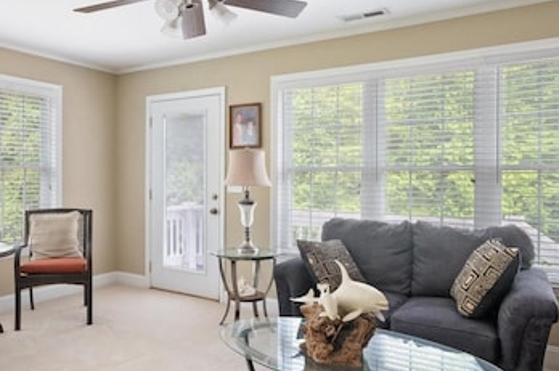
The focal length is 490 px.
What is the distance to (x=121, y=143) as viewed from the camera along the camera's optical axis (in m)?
5.60

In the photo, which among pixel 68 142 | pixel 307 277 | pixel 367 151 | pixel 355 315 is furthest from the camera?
pixel 68 142

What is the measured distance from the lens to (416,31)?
4048mm

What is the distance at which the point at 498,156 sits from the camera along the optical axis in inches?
149

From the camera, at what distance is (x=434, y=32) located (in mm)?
3986

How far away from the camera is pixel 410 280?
11.7ft

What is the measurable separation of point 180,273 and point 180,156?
1.26 meters

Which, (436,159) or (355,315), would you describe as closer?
(355,315)

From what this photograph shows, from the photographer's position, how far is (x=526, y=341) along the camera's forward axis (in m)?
2.64

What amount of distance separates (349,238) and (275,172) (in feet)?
3.64

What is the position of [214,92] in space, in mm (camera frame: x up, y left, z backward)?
(946, 679, -4958)

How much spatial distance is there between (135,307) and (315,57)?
113 inches

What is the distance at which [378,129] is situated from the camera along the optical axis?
4209 mm

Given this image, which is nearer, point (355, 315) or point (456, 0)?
point (355, 315)

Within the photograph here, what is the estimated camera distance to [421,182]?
13.3ft

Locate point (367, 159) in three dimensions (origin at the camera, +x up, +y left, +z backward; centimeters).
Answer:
(22, -70, -424)

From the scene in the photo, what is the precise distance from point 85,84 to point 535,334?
184 inches

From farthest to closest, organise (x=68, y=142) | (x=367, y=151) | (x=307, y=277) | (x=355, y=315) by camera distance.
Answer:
(x=68, y=142) → (x=367, y=151) → (x=307, y=277) → (x=355, y=315)

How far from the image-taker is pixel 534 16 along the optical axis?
3656 millimetres

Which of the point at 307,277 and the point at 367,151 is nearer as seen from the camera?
the point at 307,277

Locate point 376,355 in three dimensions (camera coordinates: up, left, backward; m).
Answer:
(-0.75, -0.41, -2.27)

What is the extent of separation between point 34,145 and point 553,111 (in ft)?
14.5

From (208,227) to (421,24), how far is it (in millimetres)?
2712
